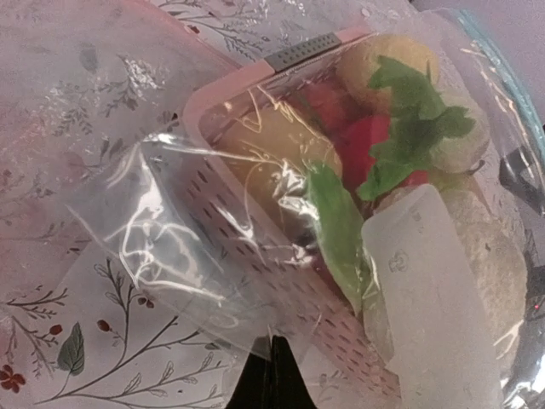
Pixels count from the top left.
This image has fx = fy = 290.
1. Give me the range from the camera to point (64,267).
about 140mm
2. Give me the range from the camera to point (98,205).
about 158mm
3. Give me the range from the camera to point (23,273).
about 126mm
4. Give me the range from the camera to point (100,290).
about 147mm
